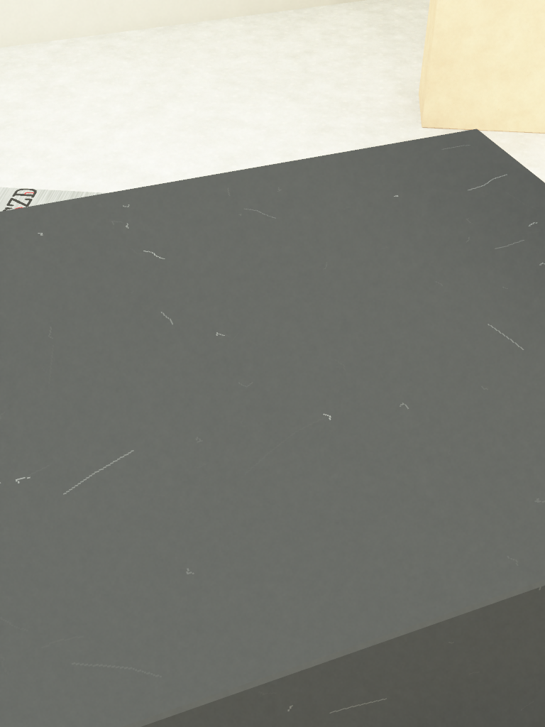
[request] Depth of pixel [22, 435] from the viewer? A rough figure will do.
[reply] ~8 inches
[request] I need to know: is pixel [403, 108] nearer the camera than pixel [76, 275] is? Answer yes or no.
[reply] No
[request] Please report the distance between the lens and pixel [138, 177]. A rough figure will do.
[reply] ~82 inches
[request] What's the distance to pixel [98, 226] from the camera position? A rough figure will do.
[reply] ~11 inches
